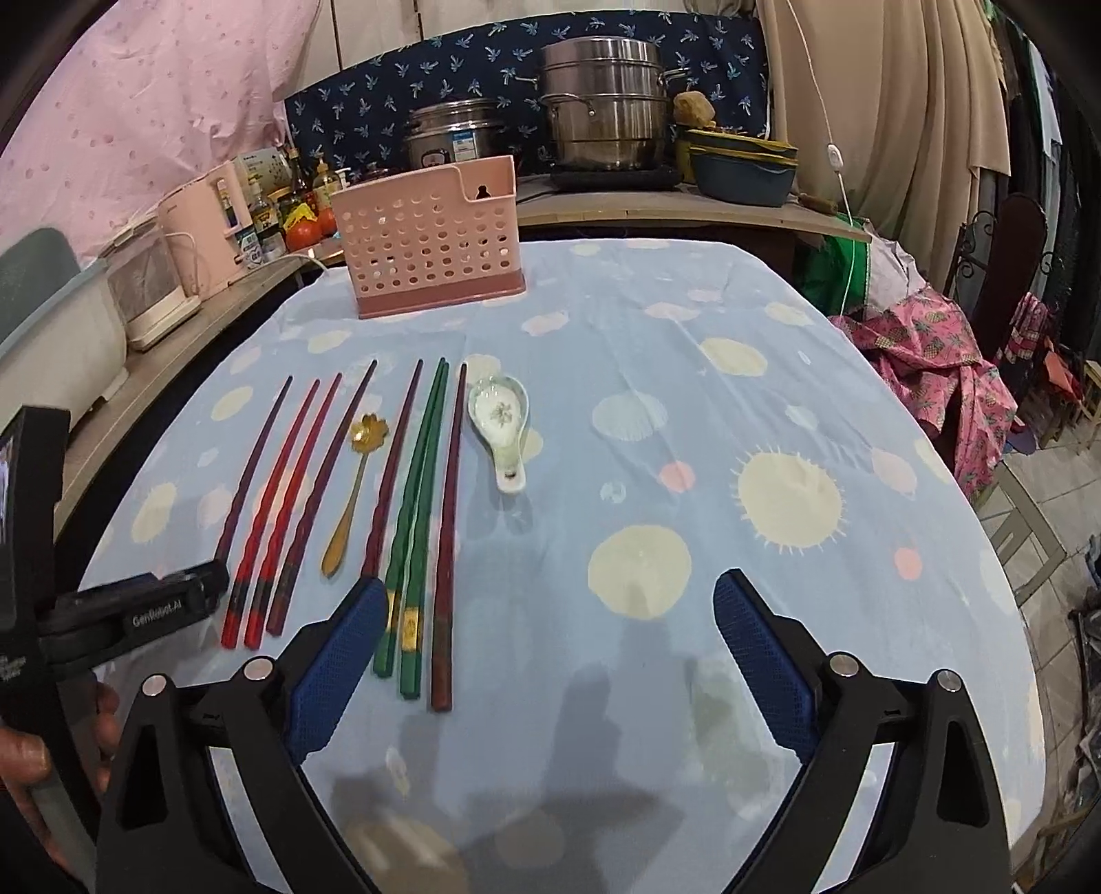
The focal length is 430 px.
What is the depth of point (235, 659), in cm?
15.2
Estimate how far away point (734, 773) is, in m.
0.113
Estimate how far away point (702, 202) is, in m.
0.667
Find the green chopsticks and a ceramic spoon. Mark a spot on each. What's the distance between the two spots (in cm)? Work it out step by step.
Green chopsticks: at (423, 516), depth: about 20.9 cm
Ceramic spoon: at (502, 426), depth: about 25.5 cm
Offset in the image plane: about 6.0 cm
Depth offset = 25.5 - 20.9 = 4.6 cm
Total distance = sqrt(offset in the image plane^2 + depth offset^2) = sqrt(6.0^2 + 4.6^2) = 7.6 cm
